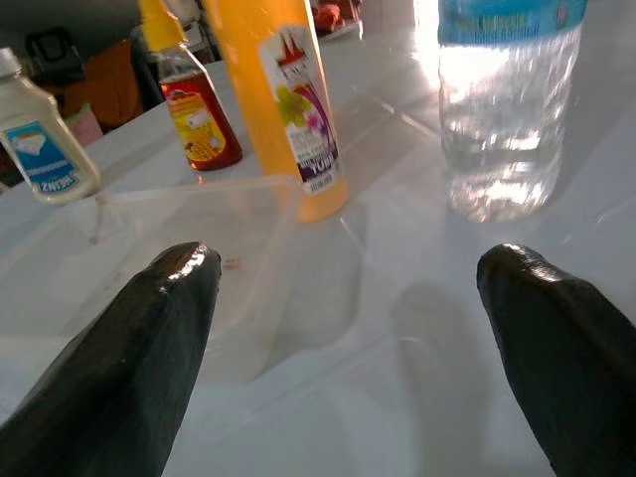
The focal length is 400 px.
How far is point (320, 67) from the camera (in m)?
0.232
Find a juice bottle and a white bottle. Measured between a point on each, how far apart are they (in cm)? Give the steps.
Juice bottle: pixel (265, 37), depth ≈ 20.8 cm
White bottle: pixel (509, 54), depth ≈ 17.2 cm
Gap in the image plane ≈ 11.2 cm
Depth gap = 20.8 − 17.2 = 3.6 cm
Total distance = √(gap in the image plane² + depth gap²) = √(11.2² + 3.6²) = 11.8 cm
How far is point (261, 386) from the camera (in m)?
0.169
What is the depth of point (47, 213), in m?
0.391
